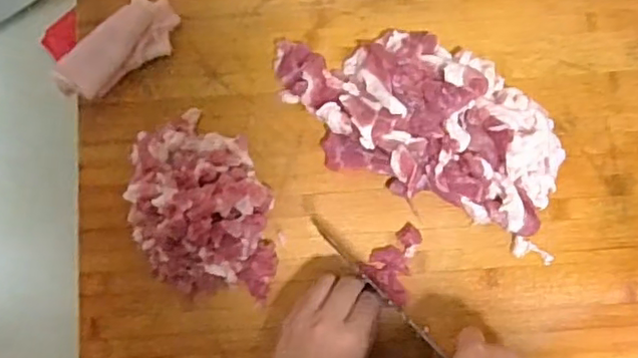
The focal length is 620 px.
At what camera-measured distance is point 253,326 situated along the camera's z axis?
546 millimetres

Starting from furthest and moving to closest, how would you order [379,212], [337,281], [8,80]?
[8,80]
[379,212]
[337,281]

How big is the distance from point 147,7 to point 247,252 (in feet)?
0.769

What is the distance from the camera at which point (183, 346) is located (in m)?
0.555

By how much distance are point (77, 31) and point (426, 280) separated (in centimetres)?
37.6

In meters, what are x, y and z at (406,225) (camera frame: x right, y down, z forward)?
(0.078, 0.040, 0.540)

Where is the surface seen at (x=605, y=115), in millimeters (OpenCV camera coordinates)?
(256, -56, 528)

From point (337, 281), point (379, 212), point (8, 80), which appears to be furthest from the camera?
point (8, 80)

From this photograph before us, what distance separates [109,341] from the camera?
0.557 meters

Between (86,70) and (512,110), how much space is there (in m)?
0.364

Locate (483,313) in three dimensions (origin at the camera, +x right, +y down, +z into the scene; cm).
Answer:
(14.2, 11.6, 52.4)

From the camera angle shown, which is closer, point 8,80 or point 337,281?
point 337,281

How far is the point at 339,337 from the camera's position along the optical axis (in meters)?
0.452

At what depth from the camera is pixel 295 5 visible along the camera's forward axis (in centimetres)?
56.5

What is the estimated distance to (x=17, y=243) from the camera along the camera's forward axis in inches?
24.10

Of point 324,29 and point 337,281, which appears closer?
point 337,281

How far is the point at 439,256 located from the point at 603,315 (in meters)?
0.150

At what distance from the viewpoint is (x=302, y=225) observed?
54.5cm

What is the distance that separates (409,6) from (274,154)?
0.591 ft

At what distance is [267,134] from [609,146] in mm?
304

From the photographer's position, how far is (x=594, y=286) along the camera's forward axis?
1.687 ft

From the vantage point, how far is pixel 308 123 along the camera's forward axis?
0.555 metres

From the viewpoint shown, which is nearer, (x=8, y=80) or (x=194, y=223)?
(x=194, y=223)
